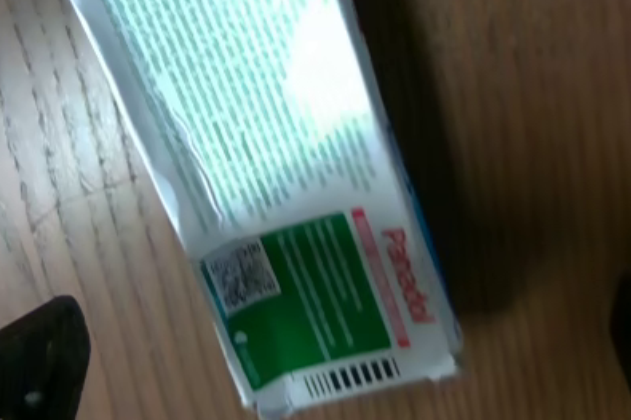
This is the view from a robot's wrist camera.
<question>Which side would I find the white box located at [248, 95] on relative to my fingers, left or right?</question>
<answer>left</answer>
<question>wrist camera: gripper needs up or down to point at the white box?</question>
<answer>up</answer>
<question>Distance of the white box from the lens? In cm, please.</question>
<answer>10.3 centimetres</answer>
